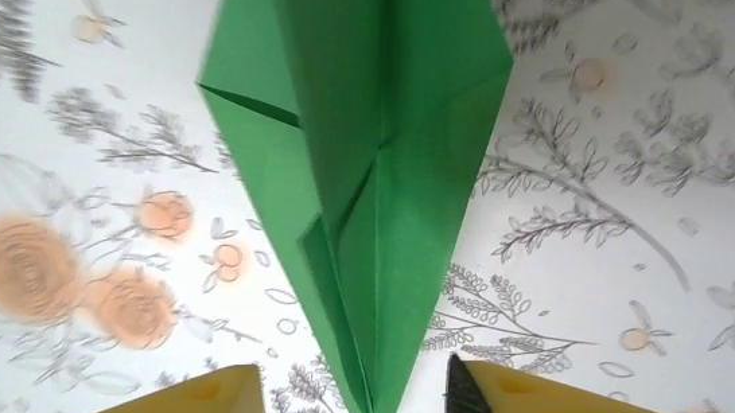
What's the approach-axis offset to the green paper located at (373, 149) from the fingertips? About 3.2 inches
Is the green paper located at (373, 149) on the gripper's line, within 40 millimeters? Yep
